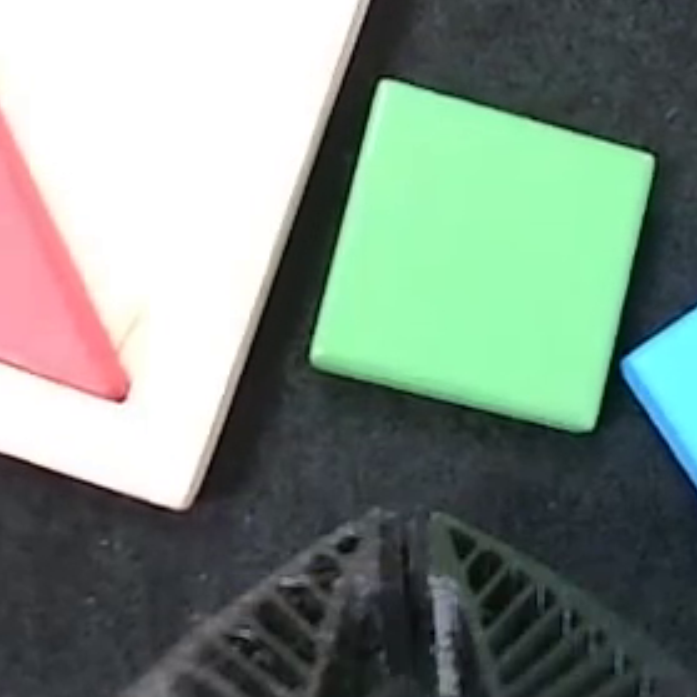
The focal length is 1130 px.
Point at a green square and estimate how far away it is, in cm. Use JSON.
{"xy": [490, 221], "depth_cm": 14.3}
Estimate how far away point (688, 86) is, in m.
0.16
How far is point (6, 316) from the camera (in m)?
0.14
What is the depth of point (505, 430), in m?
0.15
